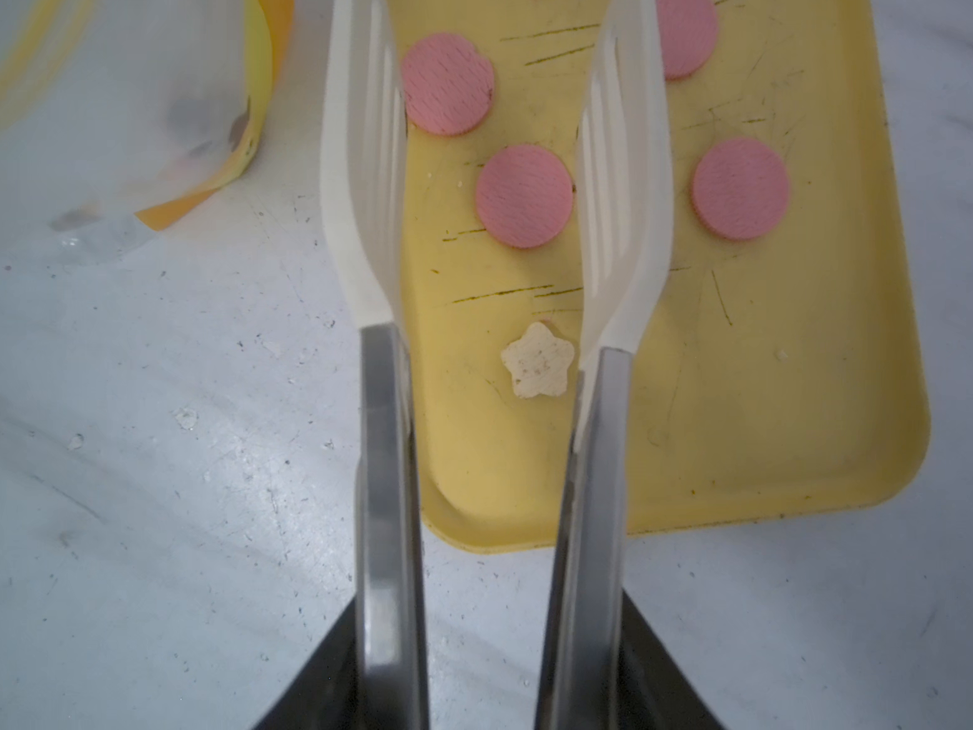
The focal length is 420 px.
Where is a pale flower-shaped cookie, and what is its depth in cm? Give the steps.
Position in the image: (537, 359)
Edge pixels: (514, 390), (564, 340)
Apparent size = sqrt((564 - 514)^2 + (390 - 340)^2) = 71 px
Actual size: about 2.9 cm
Distance = focal length * actual size / apparent size = 420 * 2.9 / 71 = 17.2 cm
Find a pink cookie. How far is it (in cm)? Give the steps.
Position in the image: (525, 187)
Edge pixels: (523, 144), (523, 248)
Apparent size = 248 - 144 = 104 px
Actual size: about 4.3 cm
Distance = focal length * actual size / apparent size = 420 * 4.3 / 104 = 17.4 cm
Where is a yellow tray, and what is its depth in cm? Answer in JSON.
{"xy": [779, 397], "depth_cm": 18.4}
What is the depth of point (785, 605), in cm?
18.2
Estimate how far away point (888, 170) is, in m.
0.182
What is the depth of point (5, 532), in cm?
17.9
